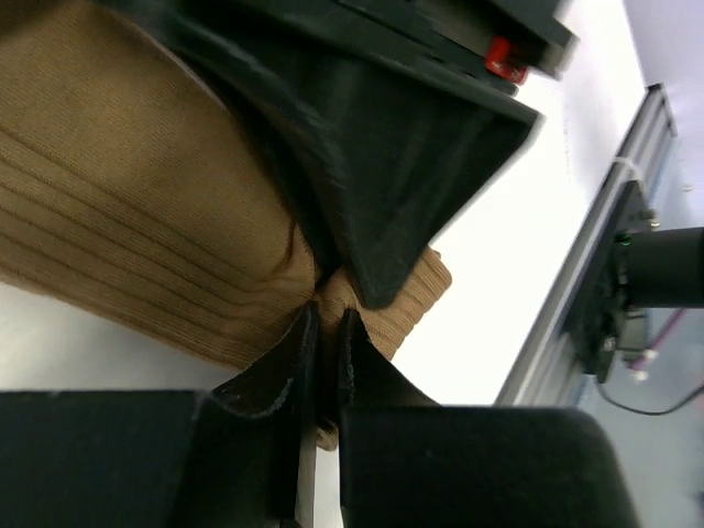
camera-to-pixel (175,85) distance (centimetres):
13
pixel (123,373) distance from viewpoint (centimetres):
12
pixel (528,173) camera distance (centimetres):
29
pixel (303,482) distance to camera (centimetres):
7
